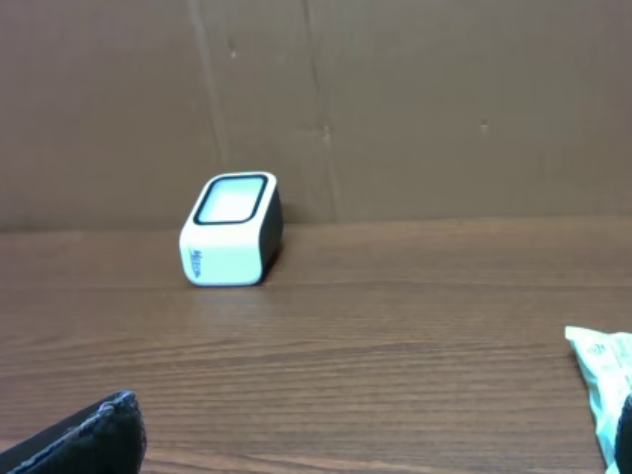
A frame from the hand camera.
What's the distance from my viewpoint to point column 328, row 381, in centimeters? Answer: ~37.6cm.
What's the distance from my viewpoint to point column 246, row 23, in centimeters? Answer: ~58.2cm.
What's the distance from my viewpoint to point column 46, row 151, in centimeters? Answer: ~74.4cm.
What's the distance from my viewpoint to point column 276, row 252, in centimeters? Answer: ~59.9cm.
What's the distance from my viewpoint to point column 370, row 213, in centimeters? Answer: ~63.7cm.
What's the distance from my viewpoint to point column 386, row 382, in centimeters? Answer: ~36.4cm.
